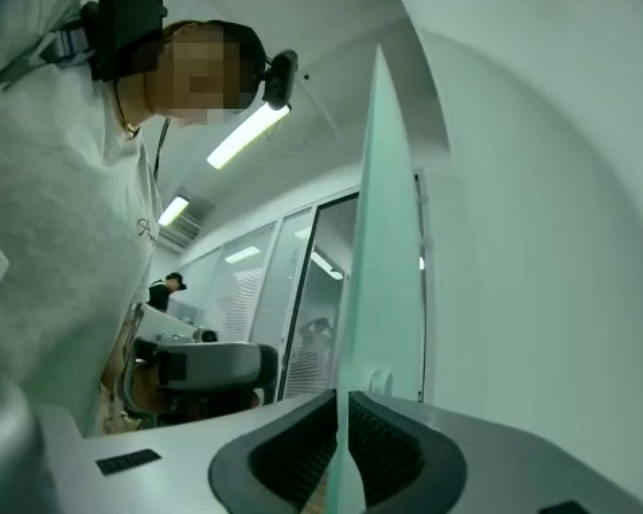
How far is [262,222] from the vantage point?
2158 millimetres

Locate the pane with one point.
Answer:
(381, 214)

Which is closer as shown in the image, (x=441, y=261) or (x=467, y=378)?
(x=467, y=378)

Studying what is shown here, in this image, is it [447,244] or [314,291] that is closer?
[447,244]

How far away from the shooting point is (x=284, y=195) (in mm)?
2145

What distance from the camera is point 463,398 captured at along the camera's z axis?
53.3cm

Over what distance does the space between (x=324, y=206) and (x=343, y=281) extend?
0.73 metres

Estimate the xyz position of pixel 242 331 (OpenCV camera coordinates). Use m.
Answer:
(-0.650, 0.591, 1.535)

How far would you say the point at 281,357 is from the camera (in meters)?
1.16

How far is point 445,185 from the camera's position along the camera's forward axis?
1033mm

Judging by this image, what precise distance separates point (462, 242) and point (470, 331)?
416 mm

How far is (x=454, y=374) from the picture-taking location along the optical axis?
0.60 metres

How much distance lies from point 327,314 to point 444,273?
2.164 ft

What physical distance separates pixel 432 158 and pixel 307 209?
1050mm

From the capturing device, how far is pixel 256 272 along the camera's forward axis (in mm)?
1797

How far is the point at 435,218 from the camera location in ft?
3.21

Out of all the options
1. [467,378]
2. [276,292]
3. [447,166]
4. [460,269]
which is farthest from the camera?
[276,292]

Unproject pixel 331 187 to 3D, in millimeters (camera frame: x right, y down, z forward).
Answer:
(79, -581, 1685)
